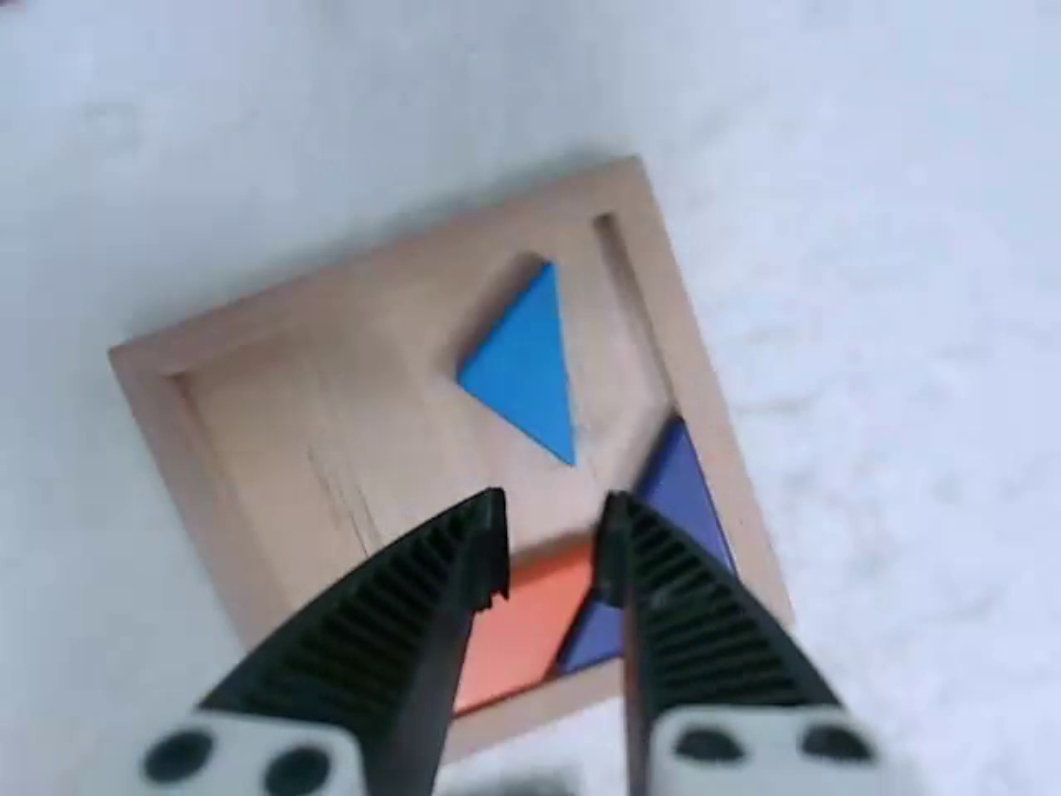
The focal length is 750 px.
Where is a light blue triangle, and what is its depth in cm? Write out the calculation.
Position in the image: (528, 365)
Edge pixels: (456, 374), (566, 362)
Span in the image = √((566 - 456)² + (374 - 362)²) = 111 px
Physical span ≈ 2.4 cm
Distance from the camera = focal length · physical span / span in the image = 750 · 2.4 / 111 = 16.2 cm
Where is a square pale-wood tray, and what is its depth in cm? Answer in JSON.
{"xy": [150, 415], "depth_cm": 15.5}
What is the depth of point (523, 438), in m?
0.171
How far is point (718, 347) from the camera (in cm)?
17.4
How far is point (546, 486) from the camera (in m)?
0.173
